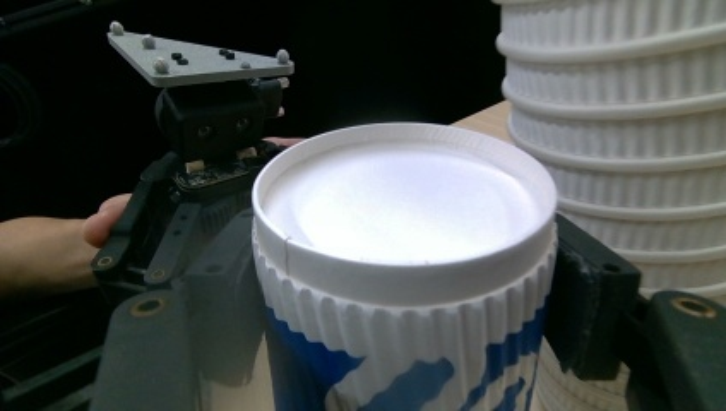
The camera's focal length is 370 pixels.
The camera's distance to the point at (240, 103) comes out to 17.9 centimeters.
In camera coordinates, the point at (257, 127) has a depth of 19.1 centimeters.
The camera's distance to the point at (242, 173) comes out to 18.4 centimeters.
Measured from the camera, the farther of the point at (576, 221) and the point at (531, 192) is the point at (576, 221).
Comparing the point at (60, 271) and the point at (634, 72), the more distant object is the point at (60, 271).
